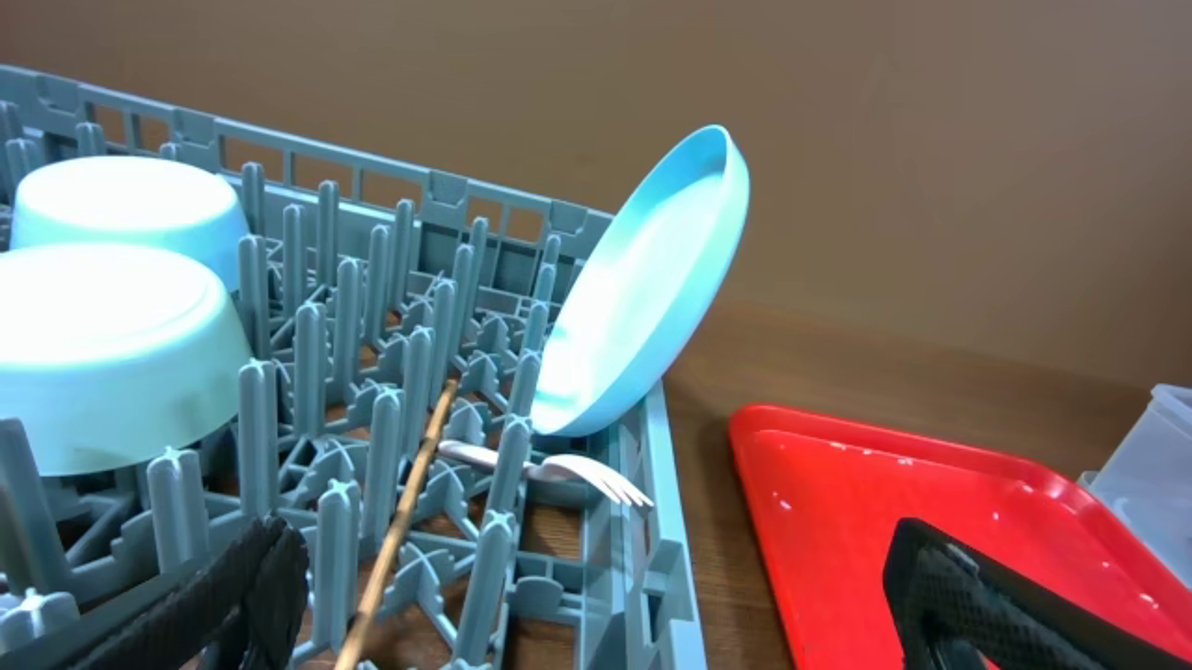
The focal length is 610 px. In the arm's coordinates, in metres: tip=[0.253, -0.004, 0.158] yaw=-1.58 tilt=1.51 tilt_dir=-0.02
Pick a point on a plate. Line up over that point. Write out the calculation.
Plate: at (643, 280)
Going straight down, the gripper lands: below the picture
Gap right in the picture: about 0.043 m
Gap up in the picture: about 0.260 m
Picture right, in the arm's axes = (cos(yaw), sin(yaw)) = (cos(-1.58), sin(-1.58)) = (-0.009, -1.000)
Picture up, in the arm's axes = (-sin(yaw), cos(yaw)) = (1.000, -0.009)
Move = gap right * picture right + gap up * picture up = 0.043 * (-0.009, -1.000) + 0.260 * (1.000, -0.009) = (0.260, -0.045) m
Goal = tip + move = (0.253, -0.004) + (0.260, -0.045) = (0.513, -0.049) m
Length of the move = sqrt(0.260^2 + (-0.045)^2) = 0.264 m
Lined up already (within 0.02 m)? 0.264 >= 0.02, so no
